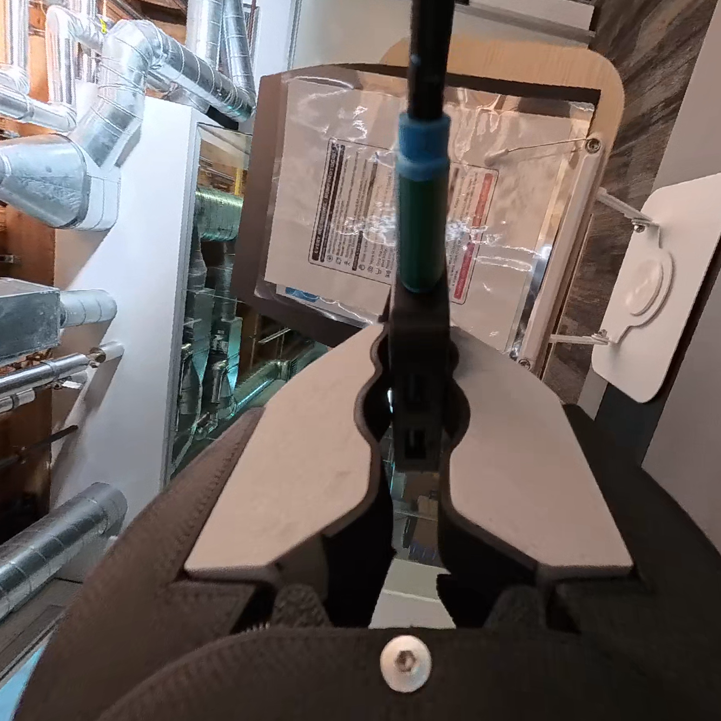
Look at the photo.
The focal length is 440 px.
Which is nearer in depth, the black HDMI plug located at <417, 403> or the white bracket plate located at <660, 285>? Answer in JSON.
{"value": "black HDMI plug"}
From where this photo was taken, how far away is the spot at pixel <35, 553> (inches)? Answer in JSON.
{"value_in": 106.8}
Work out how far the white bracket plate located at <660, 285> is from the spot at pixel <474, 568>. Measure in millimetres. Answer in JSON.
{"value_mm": 460}
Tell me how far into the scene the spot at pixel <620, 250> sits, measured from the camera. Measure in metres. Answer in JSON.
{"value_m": 2.018}
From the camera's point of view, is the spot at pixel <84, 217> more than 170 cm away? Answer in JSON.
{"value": true}
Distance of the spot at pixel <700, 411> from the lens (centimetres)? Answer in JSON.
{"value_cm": 32.4}
